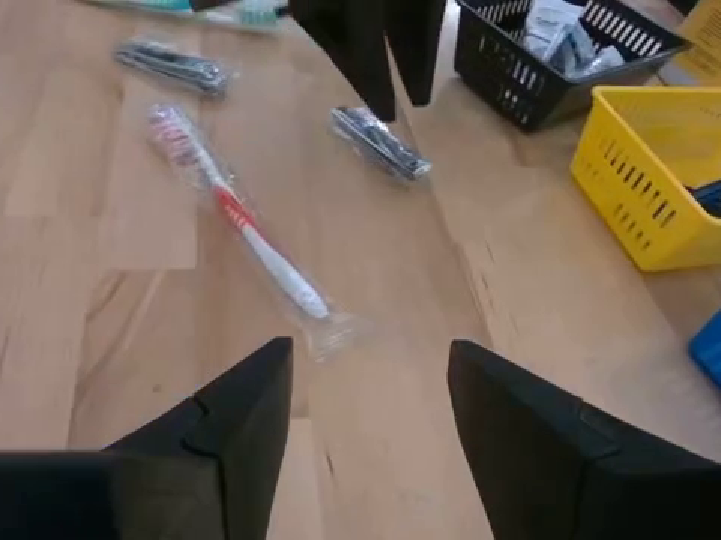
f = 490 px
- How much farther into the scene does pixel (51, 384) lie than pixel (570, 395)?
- 10.7 cm
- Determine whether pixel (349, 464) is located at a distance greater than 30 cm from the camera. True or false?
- false
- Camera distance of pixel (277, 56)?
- 35.8 cm
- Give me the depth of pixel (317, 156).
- 29.9 cm
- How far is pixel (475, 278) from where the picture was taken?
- 26.5 cm
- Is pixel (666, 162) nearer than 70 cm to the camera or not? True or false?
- true
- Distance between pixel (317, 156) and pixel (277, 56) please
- 11.3 cm
